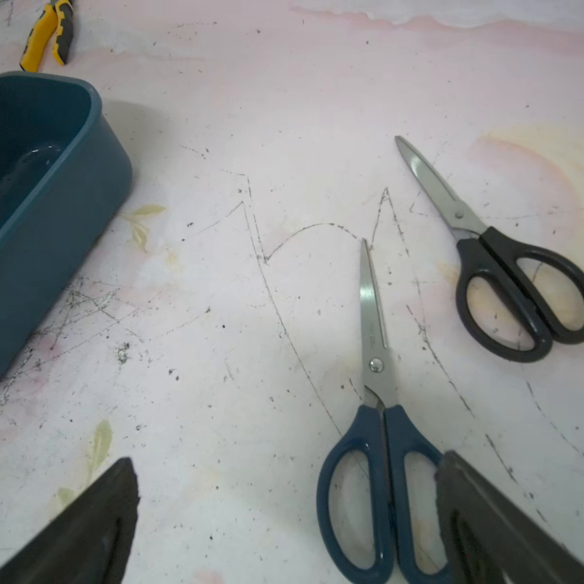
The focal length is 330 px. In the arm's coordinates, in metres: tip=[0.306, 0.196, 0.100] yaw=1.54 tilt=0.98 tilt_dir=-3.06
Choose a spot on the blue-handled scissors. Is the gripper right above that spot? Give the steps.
Blue-handled scissors: pixel (383, 434)
Going straight down, the gripper lands at: (311, 477)
Gap right in the picture ≈ 0.037 m
Gap up in the picture ≈ 0.018 m
Picture right, in the arm's axes = (cos(yaw), sin(yaw)) = (cos(1.54), sin(1.54)) = (0.031, 1.000)
Picture up, in the arm's axes = (-sin(yaw), cos(yaw)) = (-1.000, 0.031)
Move = gap right × picture right + gap up × picture up = 0.037 × (0.031, 1.000) + 0.018 × (-1.000, 0.031) = (-0.017, 0.038) m
Target = tip + move = (0.306, 0.196) + (-0.017, 0.038) = (0.289, 0.234) m
Distance to move = √((-0.017)² + 0.038²) = 0.042 m
Lined up (within 0.02 m)? 0.042 ≥ 0.02, so no
